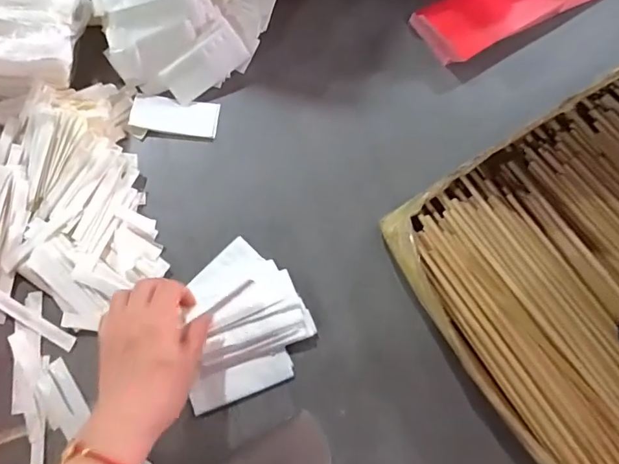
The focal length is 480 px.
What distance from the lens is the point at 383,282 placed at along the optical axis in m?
0.490

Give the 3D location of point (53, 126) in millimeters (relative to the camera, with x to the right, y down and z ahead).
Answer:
(-258, -107, 454)

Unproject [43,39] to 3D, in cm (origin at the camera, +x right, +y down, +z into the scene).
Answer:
(-26.4, -19.0, 43.9)

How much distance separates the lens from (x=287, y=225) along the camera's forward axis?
0.498 m

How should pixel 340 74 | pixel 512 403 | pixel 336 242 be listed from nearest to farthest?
pixel 512 403
pixel 336 242
pixel 340 74

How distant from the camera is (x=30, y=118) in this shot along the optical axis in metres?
0.458

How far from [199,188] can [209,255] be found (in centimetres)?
7.4

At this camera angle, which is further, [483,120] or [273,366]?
[483,120]

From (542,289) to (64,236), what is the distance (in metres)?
0.440

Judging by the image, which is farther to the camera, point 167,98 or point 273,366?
point 167,98

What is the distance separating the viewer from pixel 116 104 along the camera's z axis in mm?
509

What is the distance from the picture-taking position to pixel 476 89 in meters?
0.566

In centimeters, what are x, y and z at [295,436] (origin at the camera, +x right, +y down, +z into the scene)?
(-1.4, 17.6, 44.2)

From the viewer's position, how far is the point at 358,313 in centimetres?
48.4

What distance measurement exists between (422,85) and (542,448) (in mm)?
375

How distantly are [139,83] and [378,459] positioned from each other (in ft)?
1.460

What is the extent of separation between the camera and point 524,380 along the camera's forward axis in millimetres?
437

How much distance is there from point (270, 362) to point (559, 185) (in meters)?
0.329

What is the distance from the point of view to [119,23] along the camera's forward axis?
1.579ft

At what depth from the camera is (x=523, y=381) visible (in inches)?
17.23

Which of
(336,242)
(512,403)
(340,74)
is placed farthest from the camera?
(340,74)

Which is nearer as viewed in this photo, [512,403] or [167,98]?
[512,403]

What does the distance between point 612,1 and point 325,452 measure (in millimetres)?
641
